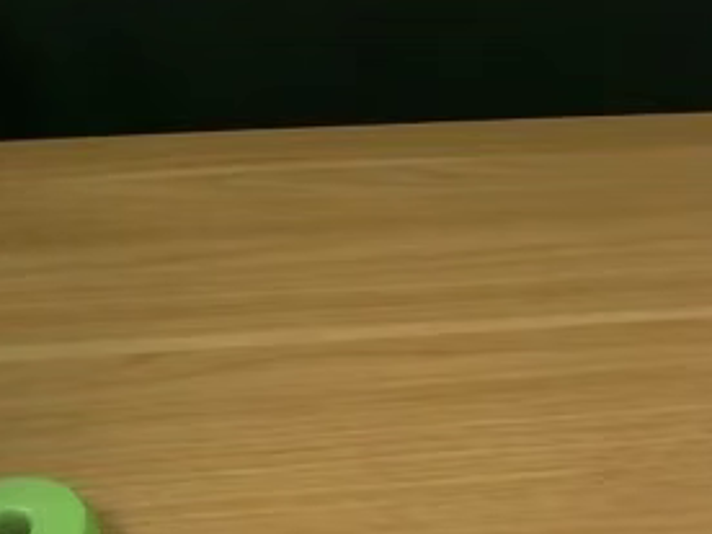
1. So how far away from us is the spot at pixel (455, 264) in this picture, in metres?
~0.473 metres.
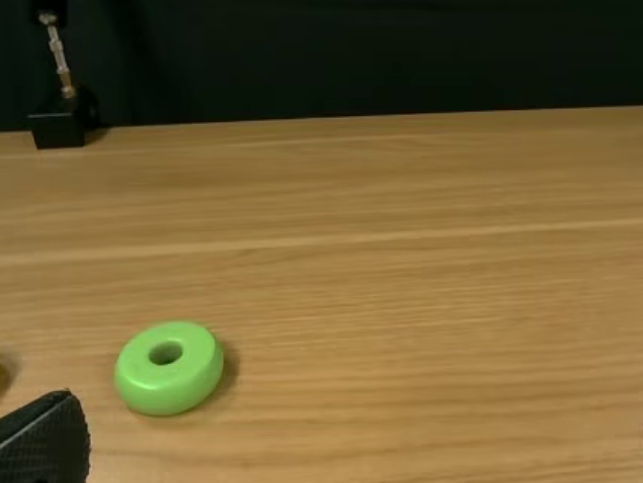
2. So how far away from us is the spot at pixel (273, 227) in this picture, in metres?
~0.439 metres.
